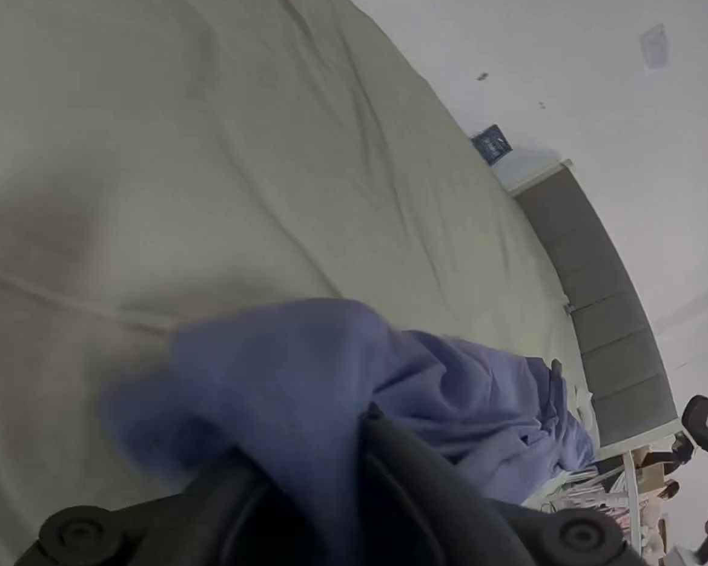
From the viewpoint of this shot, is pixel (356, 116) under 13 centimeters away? no
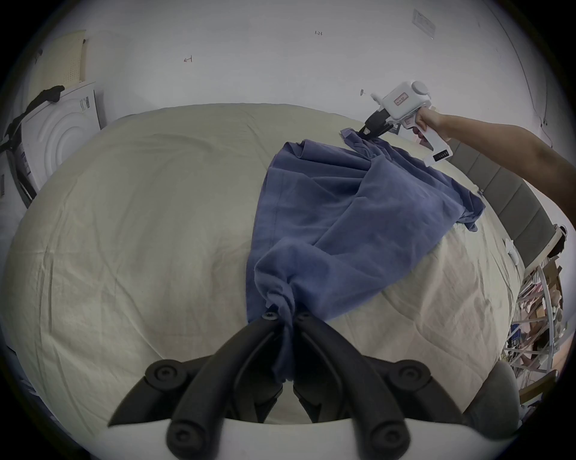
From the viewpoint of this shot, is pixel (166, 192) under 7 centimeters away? no
